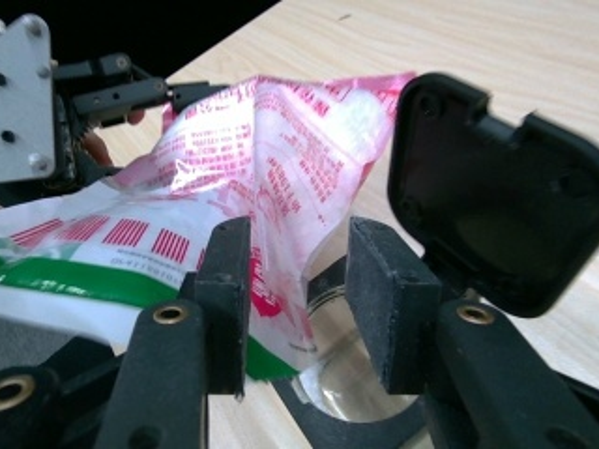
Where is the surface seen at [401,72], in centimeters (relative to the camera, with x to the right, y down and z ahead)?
(9.3, -14.0, 38.3)

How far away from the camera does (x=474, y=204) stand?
14.2 cm

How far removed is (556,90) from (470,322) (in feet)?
1.074

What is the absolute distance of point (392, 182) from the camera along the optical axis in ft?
0.563

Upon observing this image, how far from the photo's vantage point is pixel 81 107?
200 millimetres

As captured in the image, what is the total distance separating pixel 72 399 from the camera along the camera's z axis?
0.060m

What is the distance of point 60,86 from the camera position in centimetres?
19.4

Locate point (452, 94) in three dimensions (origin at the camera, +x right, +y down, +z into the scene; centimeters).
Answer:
(4.5, -3.9, 12.5)

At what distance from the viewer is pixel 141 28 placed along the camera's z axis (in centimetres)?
68.0

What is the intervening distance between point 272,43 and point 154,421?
477 mm

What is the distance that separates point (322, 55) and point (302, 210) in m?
0.302

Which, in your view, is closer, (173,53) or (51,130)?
(51,130)

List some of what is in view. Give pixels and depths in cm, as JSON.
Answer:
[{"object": "lid", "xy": [504, 188], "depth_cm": 12.7}]

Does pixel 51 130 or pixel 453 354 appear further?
pixel 51 130

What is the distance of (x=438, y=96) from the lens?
13.0 cm

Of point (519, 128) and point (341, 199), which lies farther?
point (341, 199)

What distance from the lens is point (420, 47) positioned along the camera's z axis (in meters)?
0.396

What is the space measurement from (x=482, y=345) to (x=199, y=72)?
47.2 cm
